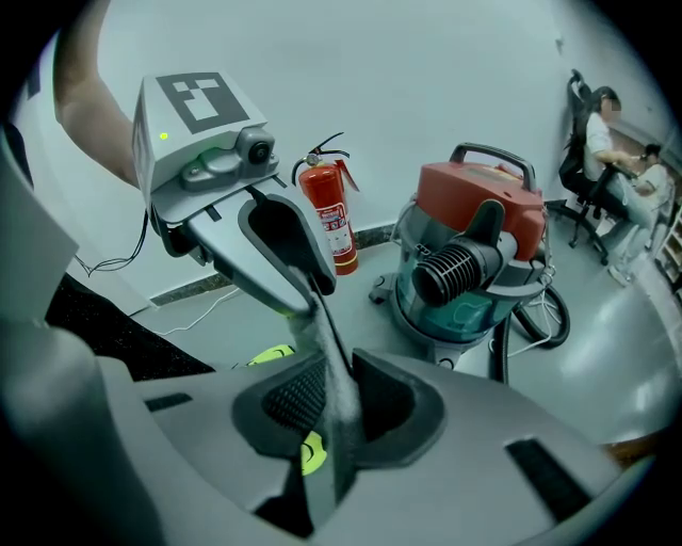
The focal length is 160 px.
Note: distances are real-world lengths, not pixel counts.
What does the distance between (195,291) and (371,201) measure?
1.045 meters

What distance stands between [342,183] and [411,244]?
0.313 meters

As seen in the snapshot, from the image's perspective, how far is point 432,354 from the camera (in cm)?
33.2

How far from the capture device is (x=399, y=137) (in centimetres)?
44.3

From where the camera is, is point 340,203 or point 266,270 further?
point 340,203

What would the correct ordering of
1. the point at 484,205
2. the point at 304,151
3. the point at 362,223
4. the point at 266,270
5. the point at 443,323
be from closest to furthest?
the point at 266,270
the point at 484,205
the point at 443,323
the point at 304,151
the point at 362,223

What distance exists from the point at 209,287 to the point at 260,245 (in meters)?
0.934

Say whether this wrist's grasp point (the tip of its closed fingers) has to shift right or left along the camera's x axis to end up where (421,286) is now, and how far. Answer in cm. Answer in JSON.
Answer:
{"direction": "right", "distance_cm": 8.7}

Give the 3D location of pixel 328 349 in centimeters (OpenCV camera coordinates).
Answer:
(-0.9, 5.6, 10.7)

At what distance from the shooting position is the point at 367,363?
0.093 m

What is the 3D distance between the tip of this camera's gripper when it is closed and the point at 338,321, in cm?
44.2

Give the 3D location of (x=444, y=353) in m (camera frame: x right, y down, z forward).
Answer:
(0.245, 0.195, 0.314)

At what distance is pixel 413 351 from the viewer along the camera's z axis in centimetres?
42.1

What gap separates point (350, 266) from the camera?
0.646 metres

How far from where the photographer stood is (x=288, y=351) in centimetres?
43.1

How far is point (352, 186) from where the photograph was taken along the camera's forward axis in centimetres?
50.7

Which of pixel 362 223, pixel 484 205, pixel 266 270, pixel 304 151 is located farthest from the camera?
pixel 362 223

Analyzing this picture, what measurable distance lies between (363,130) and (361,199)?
25.0cm

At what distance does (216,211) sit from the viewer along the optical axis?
0.082m

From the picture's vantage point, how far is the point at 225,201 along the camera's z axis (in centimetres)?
8.7

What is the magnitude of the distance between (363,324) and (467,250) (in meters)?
0.427

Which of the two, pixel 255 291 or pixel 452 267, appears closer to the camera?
pixel 255 291

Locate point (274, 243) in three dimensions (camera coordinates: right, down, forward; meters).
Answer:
(-0.066, -0.027, 0.151)

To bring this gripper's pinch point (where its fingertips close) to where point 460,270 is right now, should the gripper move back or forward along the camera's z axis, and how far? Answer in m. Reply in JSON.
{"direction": "forward", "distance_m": 0.022}

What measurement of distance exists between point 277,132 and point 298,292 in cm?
55.2

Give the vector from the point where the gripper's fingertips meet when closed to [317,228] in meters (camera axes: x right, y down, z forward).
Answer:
(-0.014, -0.090, 0.031)

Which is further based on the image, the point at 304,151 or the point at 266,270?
the point at 304,151
